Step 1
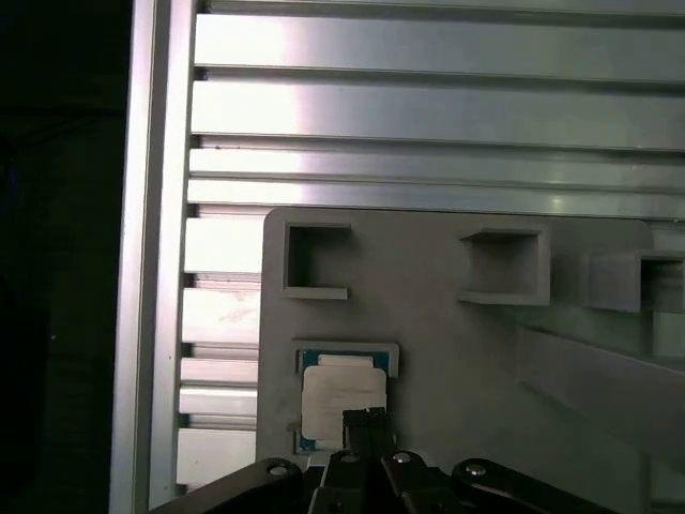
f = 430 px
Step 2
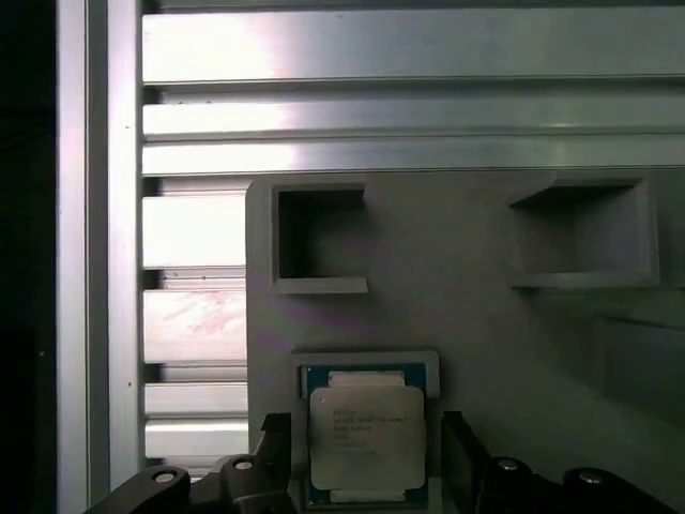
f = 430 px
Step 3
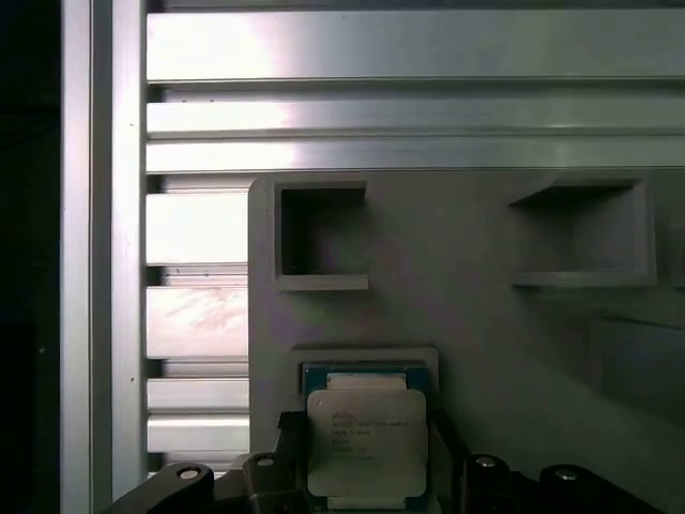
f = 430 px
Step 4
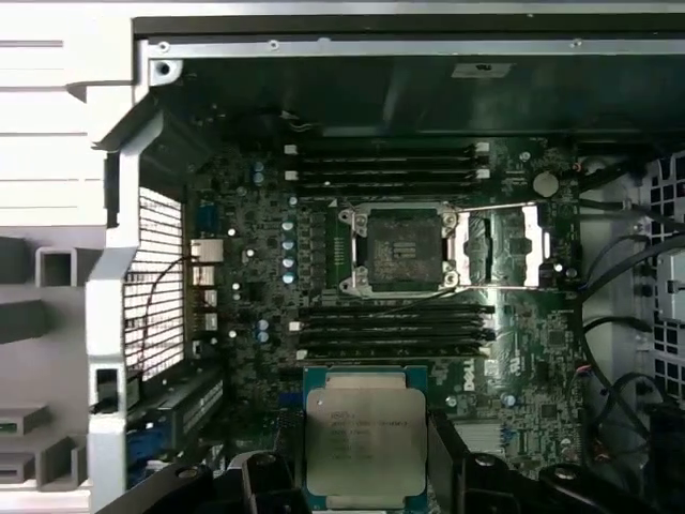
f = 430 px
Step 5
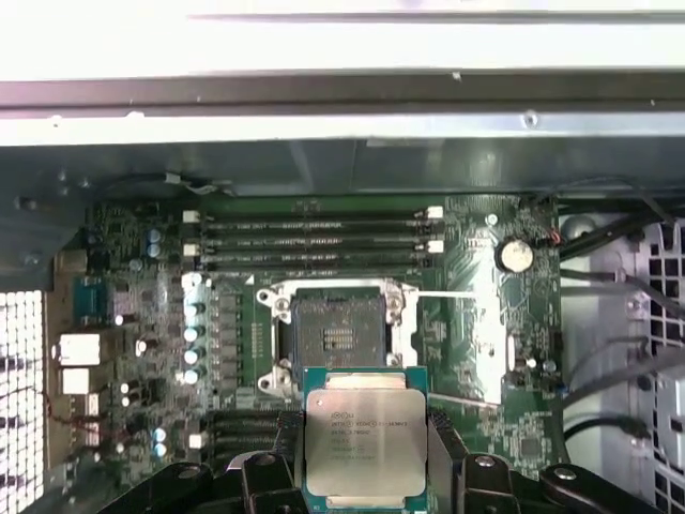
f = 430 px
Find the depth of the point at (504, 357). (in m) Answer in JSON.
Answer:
{"value_m": 0.223}
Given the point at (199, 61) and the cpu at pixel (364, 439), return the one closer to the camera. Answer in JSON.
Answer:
{"value": "point at (199, 61)"}
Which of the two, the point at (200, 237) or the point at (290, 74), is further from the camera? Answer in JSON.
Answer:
{"value": "point at (200, 237)"}
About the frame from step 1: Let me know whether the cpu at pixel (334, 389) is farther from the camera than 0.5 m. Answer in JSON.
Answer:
{"value": false}
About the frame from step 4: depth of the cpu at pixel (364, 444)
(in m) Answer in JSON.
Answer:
{"value_m": 0.150}
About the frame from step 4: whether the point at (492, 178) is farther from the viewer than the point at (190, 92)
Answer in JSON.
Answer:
{"value": true}
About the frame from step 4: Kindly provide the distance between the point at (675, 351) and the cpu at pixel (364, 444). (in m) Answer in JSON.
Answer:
{"value_m": 0.307}
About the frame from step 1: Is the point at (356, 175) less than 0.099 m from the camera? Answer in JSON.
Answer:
{"value": false}
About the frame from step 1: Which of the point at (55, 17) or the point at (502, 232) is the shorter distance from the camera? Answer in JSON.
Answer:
{"value": "point at (502, 232)"}
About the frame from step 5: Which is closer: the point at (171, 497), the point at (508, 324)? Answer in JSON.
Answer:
{"value": "point at (171, 497)"}
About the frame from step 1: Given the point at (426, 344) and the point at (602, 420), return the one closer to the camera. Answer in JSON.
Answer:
{"value": "point at (602, 420)"}
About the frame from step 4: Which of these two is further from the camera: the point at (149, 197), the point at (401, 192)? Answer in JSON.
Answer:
{"value": "point at (401, 192)"}
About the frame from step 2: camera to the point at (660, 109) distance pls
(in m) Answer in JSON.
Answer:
{"value_m": 0.182}
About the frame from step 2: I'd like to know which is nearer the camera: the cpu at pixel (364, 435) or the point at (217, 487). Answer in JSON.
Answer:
{"value": "point at (217, 487)"}
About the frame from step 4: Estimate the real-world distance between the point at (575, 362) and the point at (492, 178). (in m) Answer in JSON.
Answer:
{"value_m": 0.163}
